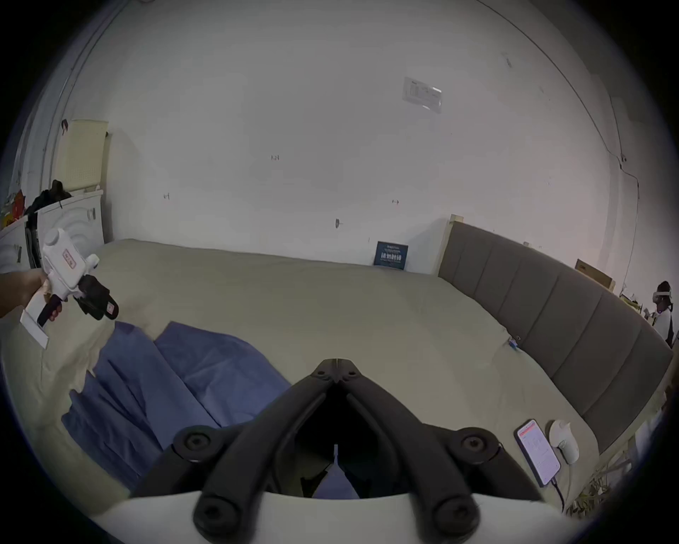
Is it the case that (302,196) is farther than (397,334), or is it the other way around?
(302,196)

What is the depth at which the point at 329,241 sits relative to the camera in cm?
98.8

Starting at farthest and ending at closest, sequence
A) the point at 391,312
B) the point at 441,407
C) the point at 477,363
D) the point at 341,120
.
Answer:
the point at 341,120 → the point at 391,312 → the point at 477,363 → the point at 441,407

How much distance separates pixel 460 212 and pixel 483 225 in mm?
223

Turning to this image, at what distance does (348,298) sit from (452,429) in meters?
0.469

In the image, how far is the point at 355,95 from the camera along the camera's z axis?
28.13 inches

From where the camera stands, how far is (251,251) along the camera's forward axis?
961 mm

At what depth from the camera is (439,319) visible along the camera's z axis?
0.564 meters

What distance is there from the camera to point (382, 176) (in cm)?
88.9

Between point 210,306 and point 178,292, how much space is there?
0.495ft

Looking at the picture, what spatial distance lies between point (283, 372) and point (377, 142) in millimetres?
982

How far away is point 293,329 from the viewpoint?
452mm

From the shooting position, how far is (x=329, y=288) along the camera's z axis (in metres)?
0.679

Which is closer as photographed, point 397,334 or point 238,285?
point 397,334

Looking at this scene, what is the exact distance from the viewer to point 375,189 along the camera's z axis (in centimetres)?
91.1

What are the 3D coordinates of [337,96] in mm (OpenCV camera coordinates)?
(-10, -832, 710)

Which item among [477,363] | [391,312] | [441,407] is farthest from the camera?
[391,312]

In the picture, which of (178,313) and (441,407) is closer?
(441,407)

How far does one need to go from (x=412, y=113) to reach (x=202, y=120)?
1.070 metres

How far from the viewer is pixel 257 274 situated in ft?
2.293

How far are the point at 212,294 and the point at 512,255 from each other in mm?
987

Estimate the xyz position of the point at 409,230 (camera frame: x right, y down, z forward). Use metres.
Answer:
(0.370, -0.224, 1.004)

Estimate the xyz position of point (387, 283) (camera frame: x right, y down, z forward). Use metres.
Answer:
(0.196, 0.043, 0.802)
